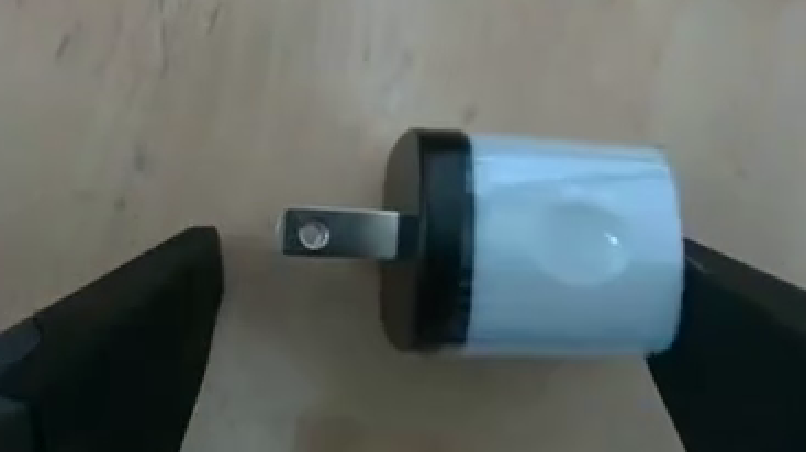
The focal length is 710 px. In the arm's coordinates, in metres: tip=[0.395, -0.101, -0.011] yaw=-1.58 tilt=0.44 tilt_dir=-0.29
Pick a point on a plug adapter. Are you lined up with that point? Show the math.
Plug adapter: at (534, 273)
Where the gripper would land: (427, 252)
Error right in the image ~ 0.009 m
Error up in the image ~ -0.001 m
Image right, in the arm's axes = (cos(yaw), sin(yaw)) = (cos(-1.58), sin(-1.58)) = (-0.009, -1.000)
Image up, in the arm's axes = (-sin(yaw), cos(yaw)) = (1.000, -0.009)
Move = error right * image right + error up * image up = 0.009 * (-0.009, -1.000) + (-0.001) * (1.000, -0.009) = (-0.001, -0.009) m
Target = tip + move = (0.395, -0.101) + (-0.001, -0.009) = (0.394, -0.110) m
Length of the move = sqrt((-0.001)**2 + (-0.009)**2) = 0.009 m
Lined up (within 0.02 m)? 0.009 < 0.02, so yes
